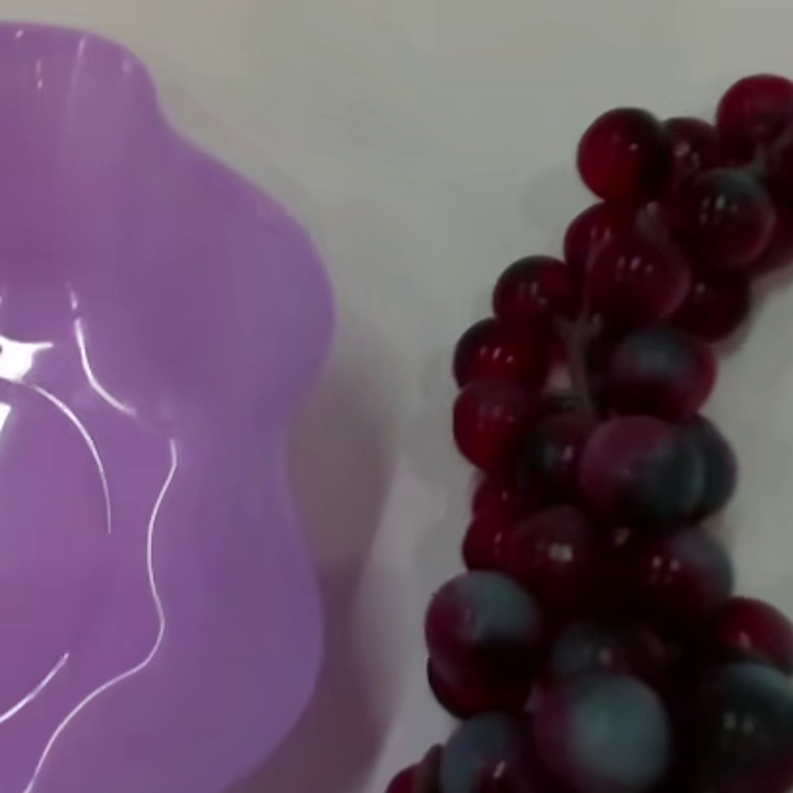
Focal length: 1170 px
quick one: does the plate at (10, 338) move right or left to get to the grape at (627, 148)? Answer: right
For reaching the grape, does the plate at (10, 338) go up or down in the picture? Answer: up
Given a 35 mm finger opening, is the grape too wide? Yes or no? Answer: no
